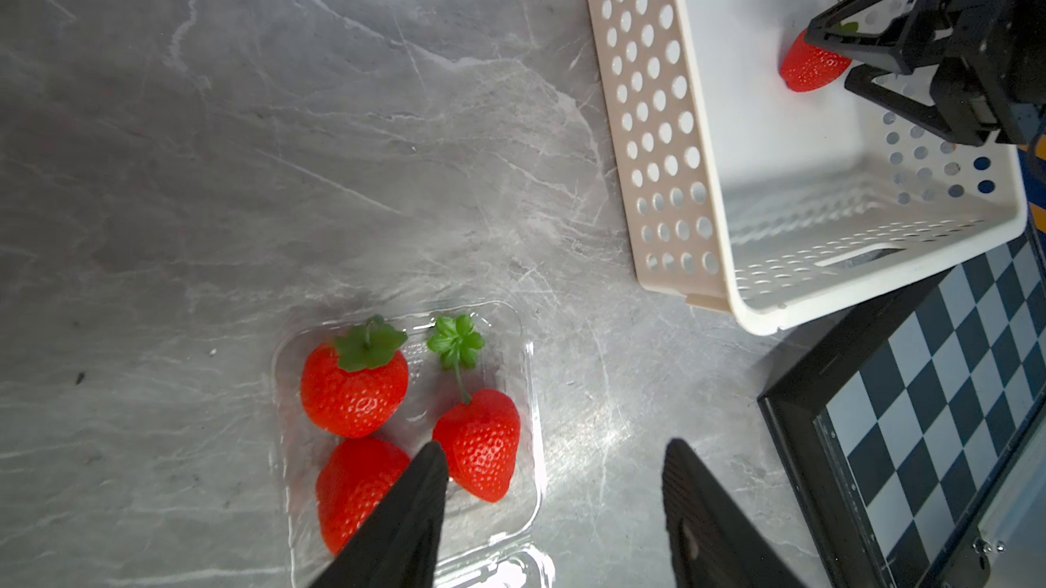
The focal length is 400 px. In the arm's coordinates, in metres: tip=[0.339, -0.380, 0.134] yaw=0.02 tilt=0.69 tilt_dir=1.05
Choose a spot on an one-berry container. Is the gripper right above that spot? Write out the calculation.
One-berry container: pixel (493, 562)
Where the gripper would land: (471, 370)
Gap right in the image ≈ 0.013 m
Gap up in the image ≈ -0.089 m
Image right, in the arm's axes = (cos(yaw), sin(yaw)) = (cos(0.02), sin(0.02)) = (1.000, 0.020)
Image up, in the arm's axes = (-sin(yaw), cos(yaw)) = (-0.020, 1.000)
Move = gap right × image right + gap up × image up = 0.013 × (1.000, 0.020) + (-0.089) × (-0.020, 1.000) = (0.015, -0.089) m
Goal = tip + move = (0.339, -0.380) + (0.015, -0.089) = (0.354, -0.469) m
Length of the move = √(0.015² + (-0.089)²) = 0.090 m
Lined up (within 0.02 m)? 0.090 ≥ 0.02, so no
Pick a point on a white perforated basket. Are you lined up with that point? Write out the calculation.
White perforated basket: pixel (777, 187)
Where the gripper would land: (471, 370)
Gap right in the image ≈ 0.217 m
Gap up in the image ≈ 0.104 m
Image right, in the arm's axes = (cos(yaw), sin(yaw)) = (cos(0.02), sin(0.02)) = (1.000, 0.020)
Image up, in the arm's axes = (-sin(yaw), cos(yaw)) = (-0.020, 1.000)
Move = gap right × image right + gap up × image up = 0.217 × (1.000, 0.020) + 0.104 × (-0.020, 1.000) = (0.215, 0.108) m
Goal = tip + move = (0.339, -0.380) + (0.215, 0.108) = (0.554, -0.272) m
Length of the move = √(0.215² + 0.108²) = 0.241 m
Lined up (within 0.02 m)? 0.241 ≥ 0.02, so no
